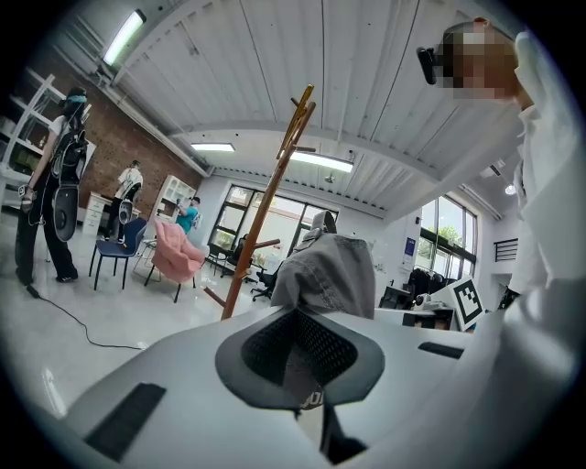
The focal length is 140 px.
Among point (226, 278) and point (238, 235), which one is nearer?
point (226, 278)

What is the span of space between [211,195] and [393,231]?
17.871ft

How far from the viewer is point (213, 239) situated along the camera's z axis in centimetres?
406.7

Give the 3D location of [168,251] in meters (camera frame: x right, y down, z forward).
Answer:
(-1.443, 0.202, 1.267)

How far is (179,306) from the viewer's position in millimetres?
1229

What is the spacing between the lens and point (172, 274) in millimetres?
1298

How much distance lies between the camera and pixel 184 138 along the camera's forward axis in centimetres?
250.6

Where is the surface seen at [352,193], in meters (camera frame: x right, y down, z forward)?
(1.453, -0.994, 3.169)

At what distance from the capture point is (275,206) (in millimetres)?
3961

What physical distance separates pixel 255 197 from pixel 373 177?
3.284 meters

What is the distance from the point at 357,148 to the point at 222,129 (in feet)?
7.690

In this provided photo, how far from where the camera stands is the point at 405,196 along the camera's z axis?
2398mm

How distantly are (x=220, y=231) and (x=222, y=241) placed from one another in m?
0.343

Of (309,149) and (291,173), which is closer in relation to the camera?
(309,149)

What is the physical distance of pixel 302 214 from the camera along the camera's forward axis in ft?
12.478

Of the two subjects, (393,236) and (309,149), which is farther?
(393,236)

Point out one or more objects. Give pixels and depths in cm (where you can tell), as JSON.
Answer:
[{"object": "rack", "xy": [259, 217], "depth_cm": 42.7}, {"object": "pink armchair", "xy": [175, 255], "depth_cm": 128.9}, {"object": "cap", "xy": [324, 275]}]

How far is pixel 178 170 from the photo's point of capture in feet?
10.130
